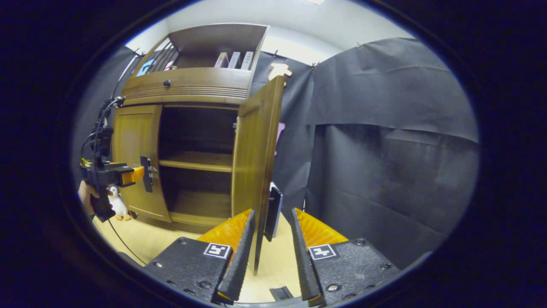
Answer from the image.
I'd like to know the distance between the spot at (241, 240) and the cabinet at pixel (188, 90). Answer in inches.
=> around 18.4 inches
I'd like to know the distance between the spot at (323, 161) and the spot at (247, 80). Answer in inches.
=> around 29.8 inches
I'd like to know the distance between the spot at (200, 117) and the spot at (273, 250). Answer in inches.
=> around 32.7 inches
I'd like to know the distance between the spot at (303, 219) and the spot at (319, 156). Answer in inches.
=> around 37.5 inches
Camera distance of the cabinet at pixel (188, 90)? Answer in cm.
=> around 32.3 centimetres
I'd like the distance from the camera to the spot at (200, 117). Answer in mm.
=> around 634 millimetres
